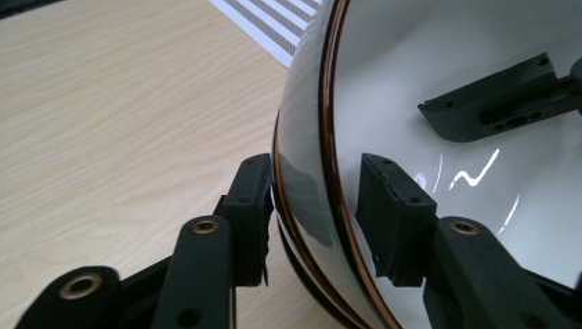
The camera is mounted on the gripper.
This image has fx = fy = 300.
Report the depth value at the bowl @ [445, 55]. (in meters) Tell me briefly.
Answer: The depth is 0.110 meters.
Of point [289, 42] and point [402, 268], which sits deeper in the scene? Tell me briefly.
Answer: My answer is point [289, 42].
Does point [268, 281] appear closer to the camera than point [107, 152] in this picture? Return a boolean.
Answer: true
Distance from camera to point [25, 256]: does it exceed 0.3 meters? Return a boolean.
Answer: false
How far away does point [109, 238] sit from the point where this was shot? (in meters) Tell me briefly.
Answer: 0.185 meters.
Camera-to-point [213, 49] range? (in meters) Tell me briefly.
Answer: About 0.296 meters from the camera.
